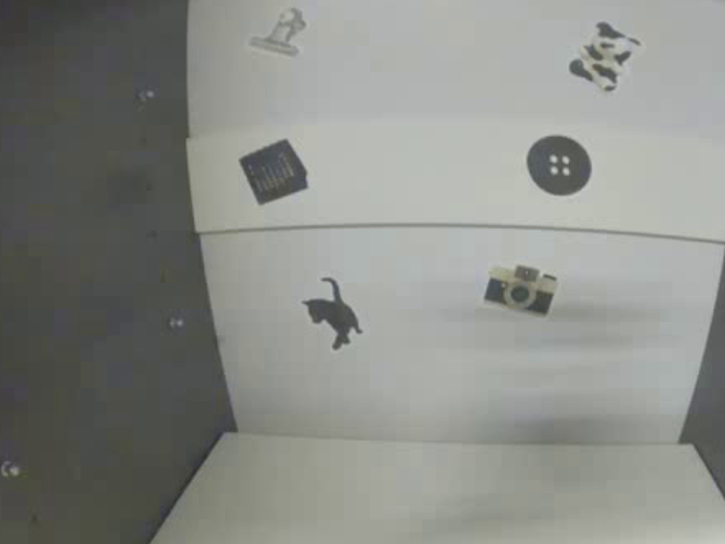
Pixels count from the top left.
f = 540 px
Operator: Please give distance of point (405, 184) from point (444, 503). In centimetres, please.
Robot: 22.3 cm
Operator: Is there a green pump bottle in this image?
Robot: no
Operator: If I'm looking through this camera, how far away is the white back panel near (464, 375)? In centimetres, please.
Robot: 35.9 cm
